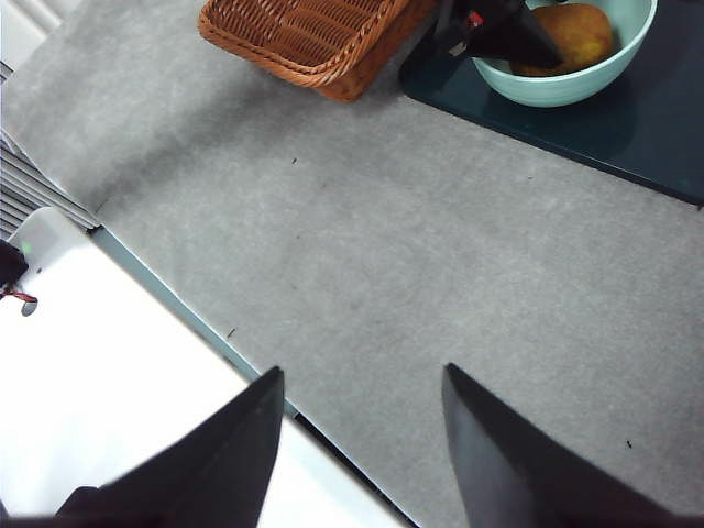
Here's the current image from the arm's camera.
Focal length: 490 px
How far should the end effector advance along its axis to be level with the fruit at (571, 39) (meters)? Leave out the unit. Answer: 0.260
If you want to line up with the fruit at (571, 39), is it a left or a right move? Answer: right
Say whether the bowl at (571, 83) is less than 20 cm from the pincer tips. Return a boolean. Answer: False
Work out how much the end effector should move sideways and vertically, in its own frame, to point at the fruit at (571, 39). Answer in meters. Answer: right: 0.140, up: 0.091
